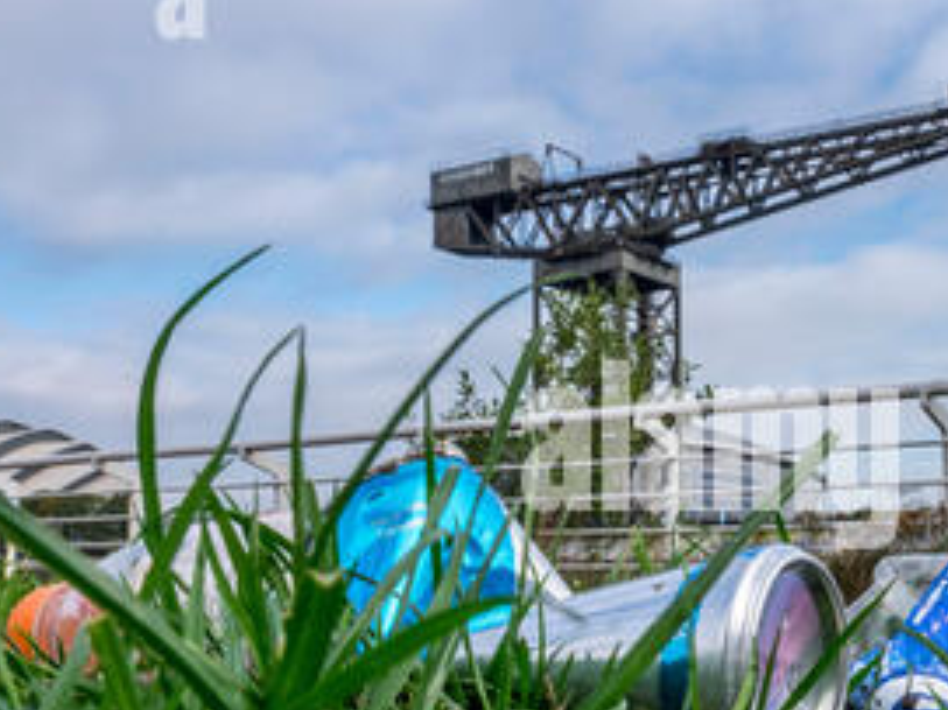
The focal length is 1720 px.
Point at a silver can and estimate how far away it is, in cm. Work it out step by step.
Location: (711, 652)
Opposite edges: (477, 634), (844, 666)
Span in pixels = sqrt((844 - 477)^2 + (666 - 634)^2) = 368 px
Physical span: about 10.5 cm
Distance from the camera = focal length * physical span / span in pixels = 1720 * 10.5 / 368 = 49.1 cm
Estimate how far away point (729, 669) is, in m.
0.46
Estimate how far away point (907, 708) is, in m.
0.53
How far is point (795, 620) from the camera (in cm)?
51.5
